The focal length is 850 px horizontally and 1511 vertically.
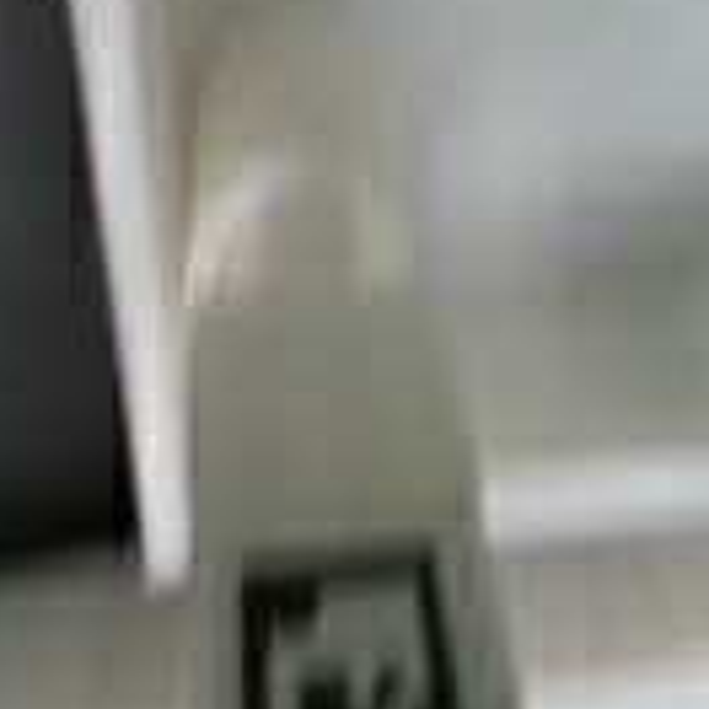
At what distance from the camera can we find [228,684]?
7.7cm

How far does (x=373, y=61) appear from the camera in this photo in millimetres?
136

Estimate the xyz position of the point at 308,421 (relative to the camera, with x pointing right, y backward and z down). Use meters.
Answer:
(-0.005, -0.089, 0.004)

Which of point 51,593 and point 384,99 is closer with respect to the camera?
point 384,99

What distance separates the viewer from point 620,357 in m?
0.15

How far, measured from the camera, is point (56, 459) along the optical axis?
165mm

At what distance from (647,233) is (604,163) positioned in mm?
12

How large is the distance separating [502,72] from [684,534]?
64 millimetres

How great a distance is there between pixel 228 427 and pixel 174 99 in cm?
5.4

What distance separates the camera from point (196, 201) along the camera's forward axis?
121mm

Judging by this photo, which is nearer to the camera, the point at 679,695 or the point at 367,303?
the point at 367,303

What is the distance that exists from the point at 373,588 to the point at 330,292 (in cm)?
2.4

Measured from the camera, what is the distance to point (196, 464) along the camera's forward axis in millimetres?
89

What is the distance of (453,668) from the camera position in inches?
2.99

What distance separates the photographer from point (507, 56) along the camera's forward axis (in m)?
0.14

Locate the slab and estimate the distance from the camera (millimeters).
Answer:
(625,115), 145 millimeters

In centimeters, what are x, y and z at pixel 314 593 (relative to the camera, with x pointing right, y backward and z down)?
(-0.4, -8.1, 1.3)
